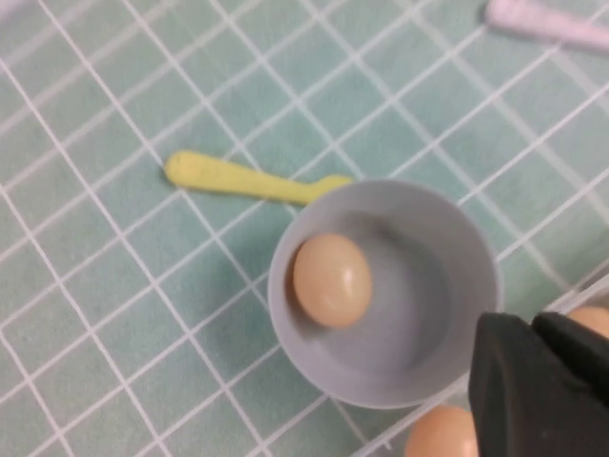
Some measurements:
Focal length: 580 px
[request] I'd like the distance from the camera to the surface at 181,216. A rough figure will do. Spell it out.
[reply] Forty centimetres.
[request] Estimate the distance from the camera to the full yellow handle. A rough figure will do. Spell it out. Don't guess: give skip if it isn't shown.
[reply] Forty centimetres.
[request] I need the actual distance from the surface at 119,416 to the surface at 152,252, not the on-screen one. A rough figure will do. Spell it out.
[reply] Eleven centimetres.
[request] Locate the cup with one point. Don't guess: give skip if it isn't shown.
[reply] 447,285
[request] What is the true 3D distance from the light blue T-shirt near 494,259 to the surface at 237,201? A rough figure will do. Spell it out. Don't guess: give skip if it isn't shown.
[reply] skip
